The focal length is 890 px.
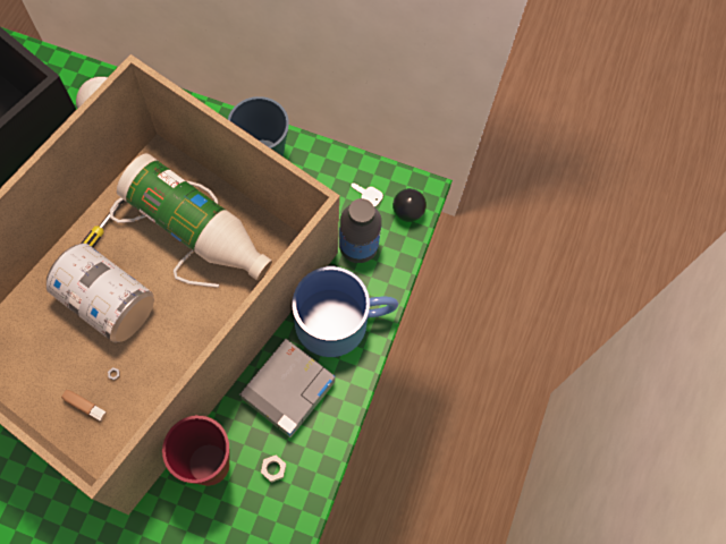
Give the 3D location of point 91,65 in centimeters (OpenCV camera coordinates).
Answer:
(-37.2, -28.3, 121.0)

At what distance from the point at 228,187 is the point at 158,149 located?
110 millimetres

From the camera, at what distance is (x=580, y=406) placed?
60.77 inches

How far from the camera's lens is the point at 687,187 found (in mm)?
2071

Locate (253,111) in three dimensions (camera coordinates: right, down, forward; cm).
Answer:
(-13.8, -20.2, 112.0)

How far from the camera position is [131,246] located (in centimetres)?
111.7

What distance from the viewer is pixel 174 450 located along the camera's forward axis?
37.73 inches

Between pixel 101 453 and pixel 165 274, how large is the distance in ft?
0.753

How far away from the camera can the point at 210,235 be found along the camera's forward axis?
1044 mm

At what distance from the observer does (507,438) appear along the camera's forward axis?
185.4 cm

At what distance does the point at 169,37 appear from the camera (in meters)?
1.749

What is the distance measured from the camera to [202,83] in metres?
1.871

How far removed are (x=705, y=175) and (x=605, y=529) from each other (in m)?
1.205

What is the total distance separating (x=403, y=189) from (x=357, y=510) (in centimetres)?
88.5

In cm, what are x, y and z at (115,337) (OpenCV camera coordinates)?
(-28.8, 7.6, 102.7)

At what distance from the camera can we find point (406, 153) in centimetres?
183.8
